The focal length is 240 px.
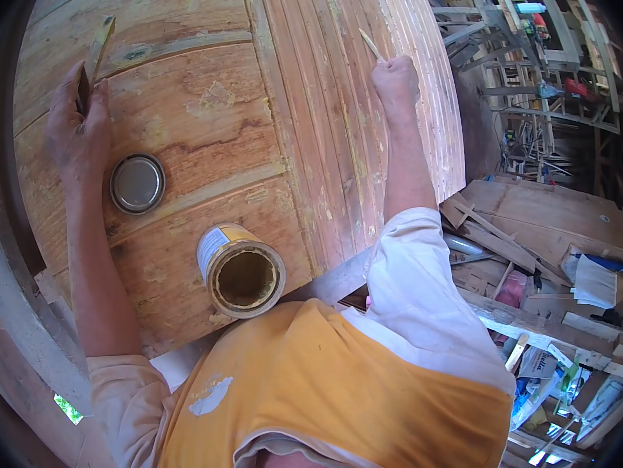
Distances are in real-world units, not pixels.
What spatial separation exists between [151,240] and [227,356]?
18.3 centimetres

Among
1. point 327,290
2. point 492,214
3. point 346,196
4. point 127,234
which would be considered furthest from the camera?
point 492,214

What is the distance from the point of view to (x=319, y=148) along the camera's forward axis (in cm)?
35.6

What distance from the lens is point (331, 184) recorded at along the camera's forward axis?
38.2 cm

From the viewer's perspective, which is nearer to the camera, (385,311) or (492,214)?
(385,311)

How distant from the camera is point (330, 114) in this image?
35.1 centimetres

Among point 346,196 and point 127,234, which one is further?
point 346,196

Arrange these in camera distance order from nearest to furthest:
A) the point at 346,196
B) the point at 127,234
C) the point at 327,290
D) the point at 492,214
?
the point at 127,234 < the point at 346,196 < the point at 327,290 < the point at 492,214

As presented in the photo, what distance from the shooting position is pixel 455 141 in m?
0.577

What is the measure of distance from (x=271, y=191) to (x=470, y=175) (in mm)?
2849

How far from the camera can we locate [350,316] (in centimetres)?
28.5

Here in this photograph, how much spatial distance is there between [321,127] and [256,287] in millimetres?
255

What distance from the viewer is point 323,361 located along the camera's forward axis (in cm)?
20.4

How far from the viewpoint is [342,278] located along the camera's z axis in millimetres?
569

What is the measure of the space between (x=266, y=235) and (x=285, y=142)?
137 millimetres

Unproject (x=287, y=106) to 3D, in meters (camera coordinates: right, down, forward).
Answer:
(-0.035, -0.184, 0.311)

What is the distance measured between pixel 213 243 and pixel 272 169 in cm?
13.8

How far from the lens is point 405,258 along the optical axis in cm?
27.6

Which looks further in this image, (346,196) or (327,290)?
(327,290)

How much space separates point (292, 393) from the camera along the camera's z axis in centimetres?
17.2

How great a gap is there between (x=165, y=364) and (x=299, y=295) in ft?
1.125

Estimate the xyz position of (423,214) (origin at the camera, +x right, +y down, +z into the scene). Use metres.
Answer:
(0.161, -0.028, 0.317)

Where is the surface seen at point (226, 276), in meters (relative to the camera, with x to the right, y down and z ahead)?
(-0.110, 0.055, 0.293)
